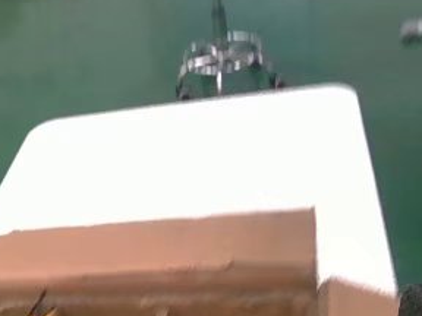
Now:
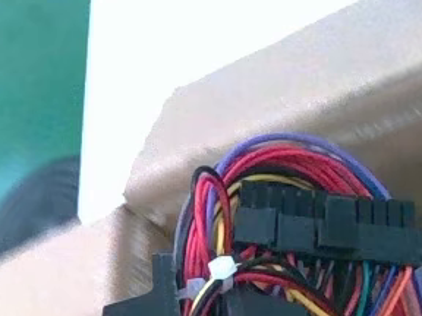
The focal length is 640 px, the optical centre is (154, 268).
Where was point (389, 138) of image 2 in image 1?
[100, 309]
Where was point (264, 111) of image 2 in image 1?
[37, 267]
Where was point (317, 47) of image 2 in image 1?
[92, 241]
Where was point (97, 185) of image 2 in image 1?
out of view
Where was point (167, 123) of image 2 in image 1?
out of view
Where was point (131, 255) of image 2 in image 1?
out of view
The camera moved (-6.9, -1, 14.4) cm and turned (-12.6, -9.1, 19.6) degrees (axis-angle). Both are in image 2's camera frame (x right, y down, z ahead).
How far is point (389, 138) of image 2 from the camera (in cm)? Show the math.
In image 1: (100, 309)
Lens distortion: small
Corrected for the turn = (100, 309) rotated by (12.6, 9.1, -19.6) degrees = (193, 168)
Disparity in x = 193 - 389 = -196 px
Pixels from centre = 193 - 154 = 39 px
Depth = (focal length * move right - pixels from centre * move ahead) / disparity = (640 * (-6.9) - 39 * 14.4) / (-196) = (-4416 - 561.6) / (-196) = -4977.6 / (-196) = 25.4 cm
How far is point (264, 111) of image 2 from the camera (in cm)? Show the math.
In image 1: (37, 267)
Lens distortion: small
Corrected for the turn = (37, 267) rotated by (12.6, 9.1, -19.6) degrees = (120, 150)
Disparity in x = 120 - 264 = -144 px
Pixels from centre = 120 - 154 = -34 px
Depth = (focal length * move right - pixels from centre * move ahead) / disparity = (640 * (-6.9) - (-34) * 14.4) / (-144) = (-4416 - (-489.6)) / (-144) = -3926.4 / (-144) = 27.3 cm
